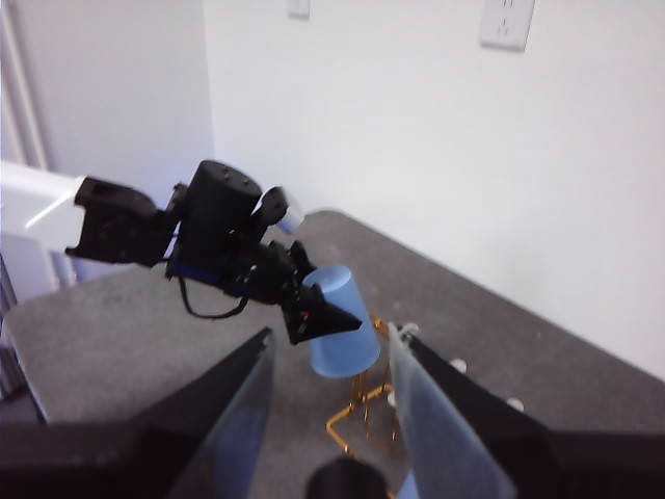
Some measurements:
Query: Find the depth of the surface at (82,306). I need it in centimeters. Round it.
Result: 84 centimeters
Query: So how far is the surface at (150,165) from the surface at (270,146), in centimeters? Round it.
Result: 38 centimeters
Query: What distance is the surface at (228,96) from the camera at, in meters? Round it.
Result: 1.41 meters
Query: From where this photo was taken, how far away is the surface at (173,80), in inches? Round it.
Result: 53 inches
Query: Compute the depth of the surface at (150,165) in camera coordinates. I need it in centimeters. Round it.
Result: 141 centimeters
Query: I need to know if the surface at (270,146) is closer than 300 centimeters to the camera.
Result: yes
